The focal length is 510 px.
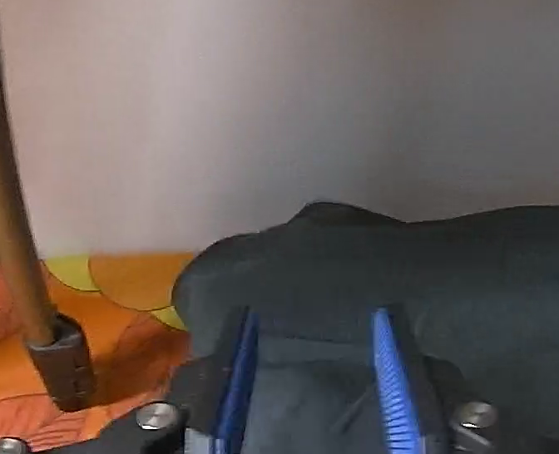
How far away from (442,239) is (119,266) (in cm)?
17.1

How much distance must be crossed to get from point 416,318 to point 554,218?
0.372 ft

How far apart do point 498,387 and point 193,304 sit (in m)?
0.123

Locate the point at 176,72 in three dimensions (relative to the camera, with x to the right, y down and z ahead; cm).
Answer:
(-4.8, -7.1, 22.7)

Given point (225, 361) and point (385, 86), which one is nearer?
point (225, 361)

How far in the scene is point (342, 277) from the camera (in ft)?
0.687

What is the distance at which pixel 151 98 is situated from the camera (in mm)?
233

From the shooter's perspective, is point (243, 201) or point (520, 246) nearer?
point (520, 246)

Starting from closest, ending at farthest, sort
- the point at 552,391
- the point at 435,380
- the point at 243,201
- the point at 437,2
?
the point at 435,380
the point at 552,391
the point at 437,2
the point at 243,201

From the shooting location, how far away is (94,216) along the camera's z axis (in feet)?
0.898

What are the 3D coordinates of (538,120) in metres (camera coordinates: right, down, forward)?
(0.170, -0.068, 0.302)

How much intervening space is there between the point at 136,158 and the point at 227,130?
0.049 metres

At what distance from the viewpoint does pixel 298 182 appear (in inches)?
11.41

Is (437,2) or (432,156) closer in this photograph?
(437,2)

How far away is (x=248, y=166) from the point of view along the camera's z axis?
27.5cm

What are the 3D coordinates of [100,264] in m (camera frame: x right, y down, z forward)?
(-0.099, 0.022, 0.272)

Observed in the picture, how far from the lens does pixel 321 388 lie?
17.5 cm

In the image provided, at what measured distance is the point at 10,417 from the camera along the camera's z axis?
198 millimetres

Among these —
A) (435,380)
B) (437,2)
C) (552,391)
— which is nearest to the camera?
(435,380)

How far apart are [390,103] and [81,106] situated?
16.0 cm

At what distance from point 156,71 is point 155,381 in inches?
5.63

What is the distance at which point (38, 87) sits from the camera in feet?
0.705

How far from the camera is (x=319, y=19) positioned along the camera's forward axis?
0.224 metres
